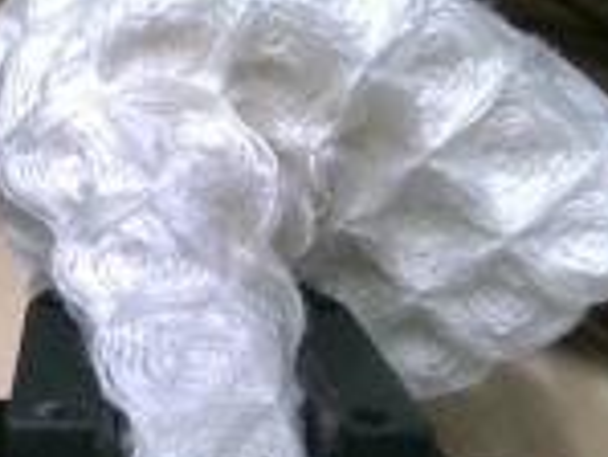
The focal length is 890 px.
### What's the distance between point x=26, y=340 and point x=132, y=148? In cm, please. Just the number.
2.1

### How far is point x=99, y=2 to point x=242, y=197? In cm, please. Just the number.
2.2

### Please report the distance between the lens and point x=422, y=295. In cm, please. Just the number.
9.7

